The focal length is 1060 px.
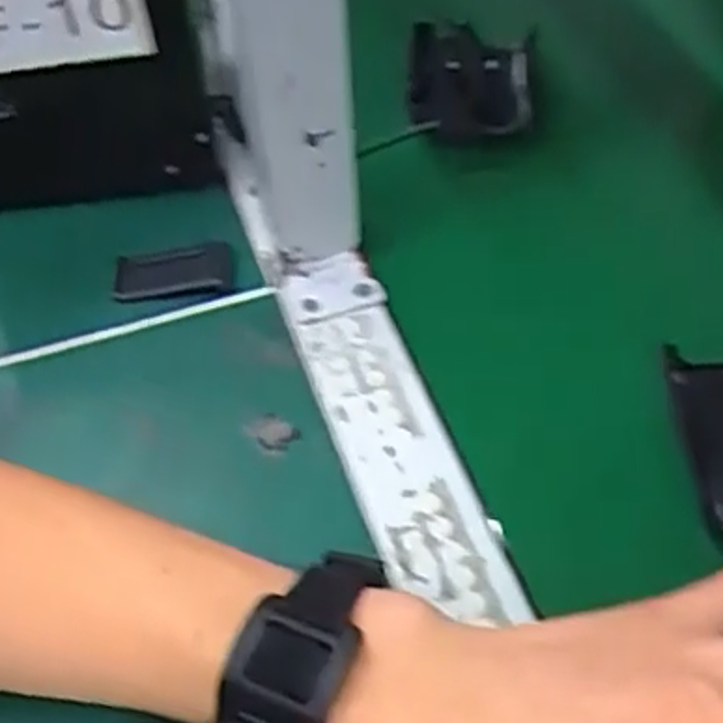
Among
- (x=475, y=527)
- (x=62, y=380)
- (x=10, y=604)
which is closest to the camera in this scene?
(x=10, y=604)

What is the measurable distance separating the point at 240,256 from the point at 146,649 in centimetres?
21.3

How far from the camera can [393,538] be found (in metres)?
0.399

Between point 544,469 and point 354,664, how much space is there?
329 mm

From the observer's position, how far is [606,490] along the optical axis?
0.610 meters

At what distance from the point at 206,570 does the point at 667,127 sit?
433 millimetres

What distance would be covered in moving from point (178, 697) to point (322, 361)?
0.171m

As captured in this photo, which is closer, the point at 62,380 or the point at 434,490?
the point at 434,490

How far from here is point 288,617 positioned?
323 mm

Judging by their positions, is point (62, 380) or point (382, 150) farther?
point (382, 150)

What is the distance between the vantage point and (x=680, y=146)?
0.643 m

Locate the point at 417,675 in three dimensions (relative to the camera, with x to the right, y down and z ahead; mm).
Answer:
(16, 90, 309)

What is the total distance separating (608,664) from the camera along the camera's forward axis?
302 mm

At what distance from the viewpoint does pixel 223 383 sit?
44.1 centimetres

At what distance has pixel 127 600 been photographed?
33.4cm

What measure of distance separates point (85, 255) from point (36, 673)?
224 mm

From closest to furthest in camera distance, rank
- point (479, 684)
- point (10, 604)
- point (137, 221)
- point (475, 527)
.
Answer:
point (479, 684)
point (10, 604)
point (475, 527)
point (137, 221)

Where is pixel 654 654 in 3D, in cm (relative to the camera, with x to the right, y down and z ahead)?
(8.2, 8.2, 30.4)

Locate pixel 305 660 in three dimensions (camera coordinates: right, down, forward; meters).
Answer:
(-0.016, 0.087, 0.313)

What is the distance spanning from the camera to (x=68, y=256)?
20.05 inches

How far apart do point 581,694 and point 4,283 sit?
0.335 meters

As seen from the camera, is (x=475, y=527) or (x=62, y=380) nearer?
(x=475, y=527)

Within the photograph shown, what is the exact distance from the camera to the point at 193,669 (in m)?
0.324
